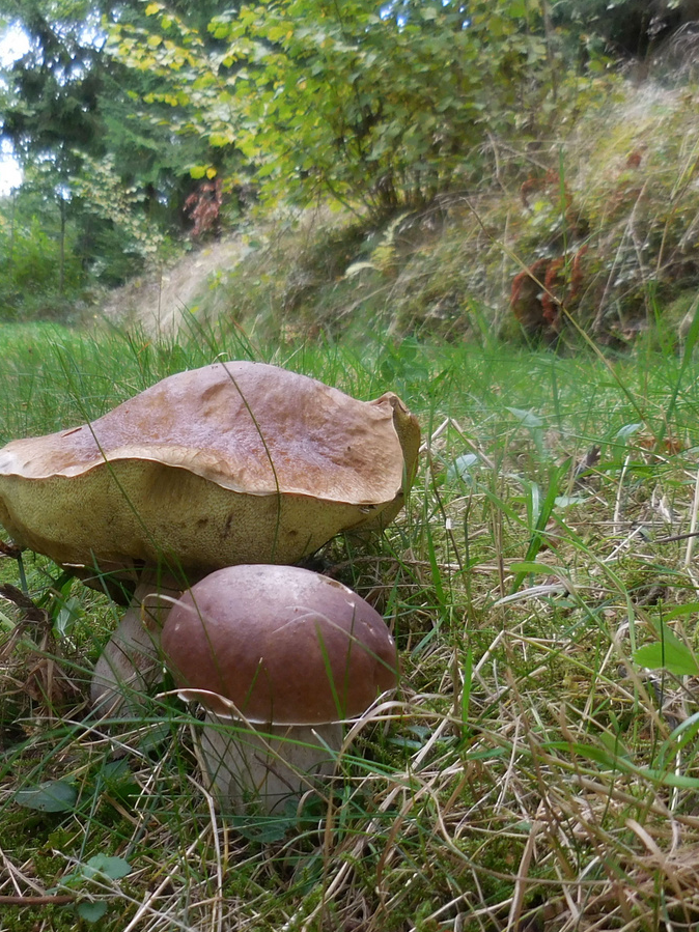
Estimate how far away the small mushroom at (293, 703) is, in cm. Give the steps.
Edges: (273, 564), (273, 813)
Physical span ≈ 9.1 cm
Apparent span = 813 − 564 = 249 px
Focal length ≈ 1000 px
Distance from the camera = focal length × physical span / apparent span = 1000 × 9.1 / 249 = 36.5 cm
